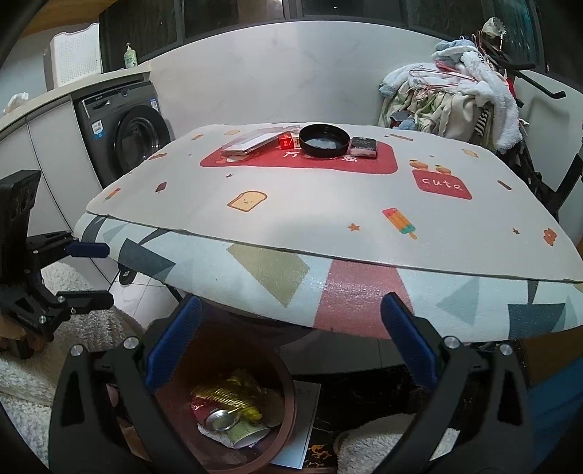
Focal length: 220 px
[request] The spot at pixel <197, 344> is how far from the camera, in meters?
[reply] I'd say 0.344 m.
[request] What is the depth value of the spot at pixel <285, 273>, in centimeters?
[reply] It's about 19.3 cm away.
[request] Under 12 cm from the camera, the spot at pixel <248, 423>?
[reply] No.
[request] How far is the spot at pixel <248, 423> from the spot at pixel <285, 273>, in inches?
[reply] About 13.5 in, straight-line.
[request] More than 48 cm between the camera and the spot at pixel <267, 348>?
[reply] No.
